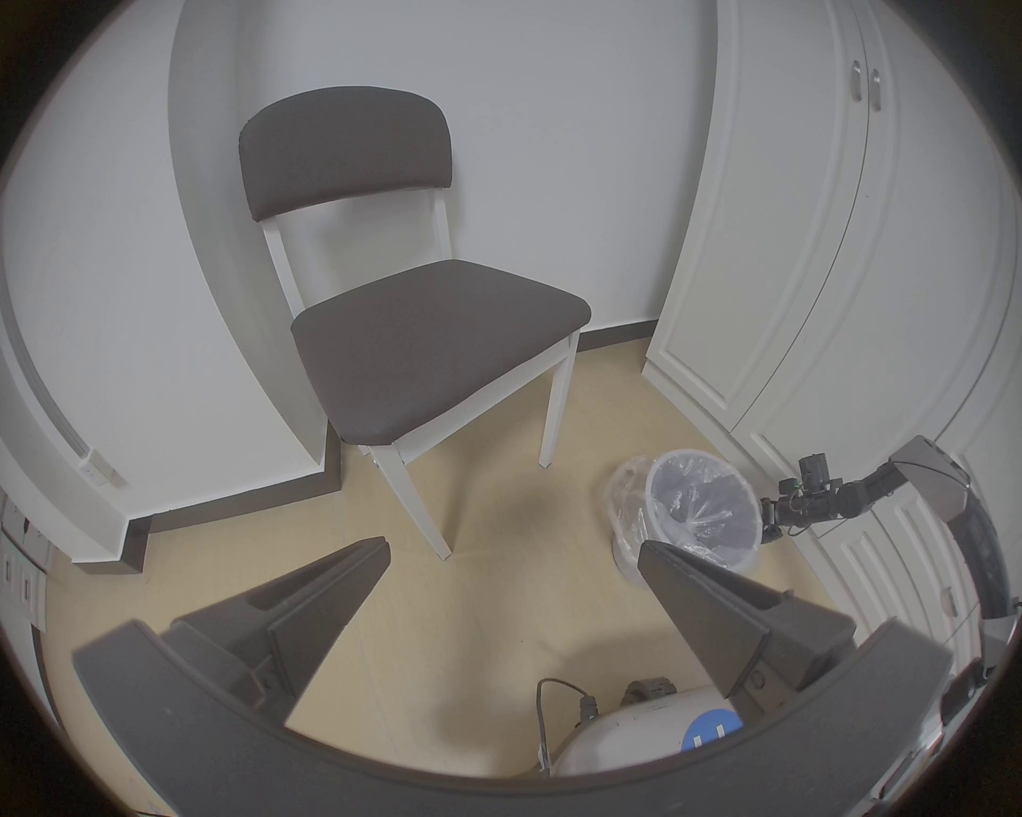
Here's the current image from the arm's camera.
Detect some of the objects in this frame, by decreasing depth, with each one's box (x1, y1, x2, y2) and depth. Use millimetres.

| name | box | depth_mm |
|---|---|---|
| clear plastic bag | [606, 449, 762, 585] | 467 |
| brown chair | [240, 87, 591, 558] | 280 |

